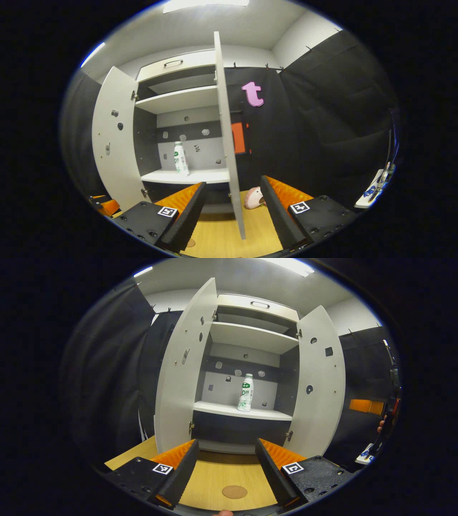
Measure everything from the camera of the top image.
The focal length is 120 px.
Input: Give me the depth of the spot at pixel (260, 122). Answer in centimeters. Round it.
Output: The camera is 102 centimeters from the spot at pixel (260, 122).
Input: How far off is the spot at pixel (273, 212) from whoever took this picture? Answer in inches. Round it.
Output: That's 3 inches.
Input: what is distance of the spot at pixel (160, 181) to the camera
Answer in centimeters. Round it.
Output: That's 43 centimeters.
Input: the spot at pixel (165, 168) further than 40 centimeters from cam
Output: yes
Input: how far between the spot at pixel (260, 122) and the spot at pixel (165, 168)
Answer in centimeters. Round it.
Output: I get 91 centimeters.
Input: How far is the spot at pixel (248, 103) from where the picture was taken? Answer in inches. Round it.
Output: 41 inches, roughly.
